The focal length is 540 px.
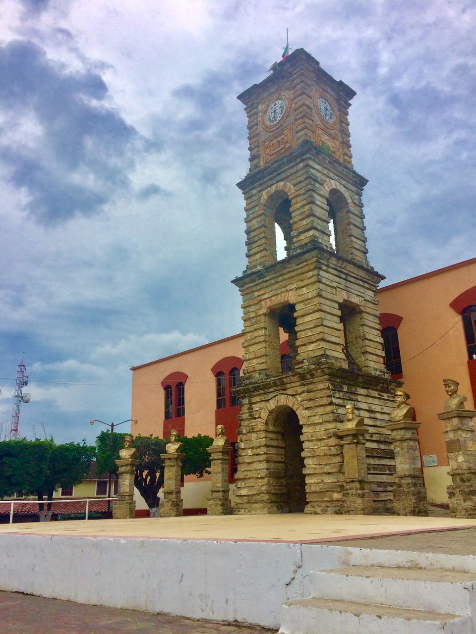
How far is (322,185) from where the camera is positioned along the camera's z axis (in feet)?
75.7

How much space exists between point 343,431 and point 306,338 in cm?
408

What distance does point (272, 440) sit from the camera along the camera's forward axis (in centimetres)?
2105

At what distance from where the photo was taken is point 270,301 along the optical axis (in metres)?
22.3

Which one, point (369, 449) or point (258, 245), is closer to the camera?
point (369, 449)

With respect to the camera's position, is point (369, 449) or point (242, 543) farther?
point (369, 449)

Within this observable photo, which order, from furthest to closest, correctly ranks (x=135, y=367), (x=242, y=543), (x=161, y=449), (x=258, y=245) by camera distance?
1. (x=135, y=367)
2. (x=161, y=449)
3. (x=258, y=245)
4. (x=242, y=543)

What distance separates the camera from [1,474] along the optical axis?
33312 mm

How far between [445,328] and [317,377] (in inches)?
300

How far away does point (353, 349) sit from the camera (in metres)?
22.5

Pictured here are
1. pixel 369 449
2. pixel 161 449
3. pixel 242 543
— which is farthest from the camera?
pixel 161 449

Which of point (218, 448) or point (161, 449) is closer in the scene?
point (218, 448)

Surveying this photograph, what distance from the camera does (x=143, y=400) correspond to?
3638 centimetres

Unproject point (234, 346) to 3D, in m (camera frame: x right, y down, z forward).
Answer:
(-0.19, 1.75, 31.56)

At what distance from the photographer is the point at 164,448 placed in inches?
1195

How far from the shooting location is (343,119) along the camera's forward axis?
26.5m

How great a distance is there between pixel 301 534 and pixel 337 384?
40.9 ft

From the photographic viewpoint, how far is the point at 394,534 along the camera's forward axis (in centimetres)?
682

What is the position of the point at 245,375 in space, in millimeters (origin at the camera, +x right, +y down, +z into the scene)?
(319, 2439, 22391)

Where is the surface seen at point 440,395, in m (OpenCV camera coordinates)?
(8.65, 3.35, 23.11)

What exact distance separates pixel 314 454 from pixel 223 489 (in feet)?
14.9

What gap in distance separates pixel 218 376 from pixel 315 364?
43.8ft

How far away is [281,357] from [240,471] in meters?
9.00
